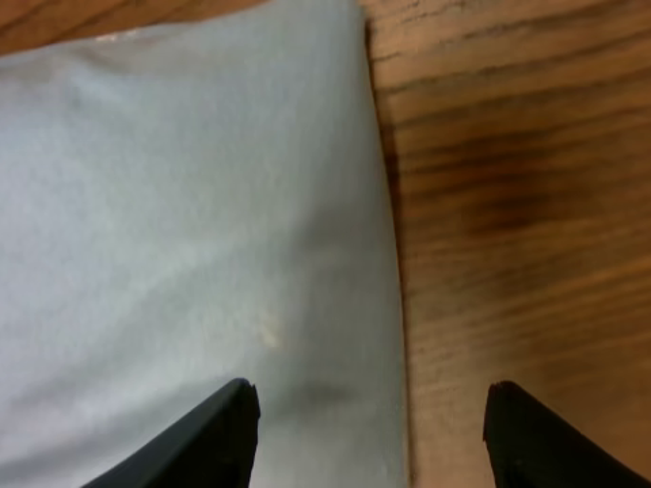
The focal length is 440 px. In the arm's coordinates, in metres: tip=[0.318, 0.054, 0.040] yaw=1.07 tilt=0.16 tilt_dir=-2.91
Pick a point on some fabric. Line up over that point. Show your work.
Fabric: pixel (167, 243)
Spot straight below the gripper: (387, 305)
Offset right in the image ≈ -0.074 m
Offset up in the image ≈ 0.018 m
Image right, in the arm's axes = (cos(yaw), sin(yaw)) = (cos(1.07), sin(1.07)) = (0.480, 0.877)
Image up, in the arm's axes = (-sin(yaw), cos(yaw)) = (-0.877, 0.480)
Move = offset right × image right + offset up × image up = -0.074 × (0.480, 0.877) + 0.018 × (-0.877, 0.480) = (-0.051, -0.056) m
New position = tip + move = (0.318, 0.054) + (-0.051, -0.056) = (0.267, -0.002) m
Distance to move = √((-0.051)² + (-0.056)²) = 0.076 m
Lined up before moving (within 0.02 m)? 0.076 ≥ 0.02, so no
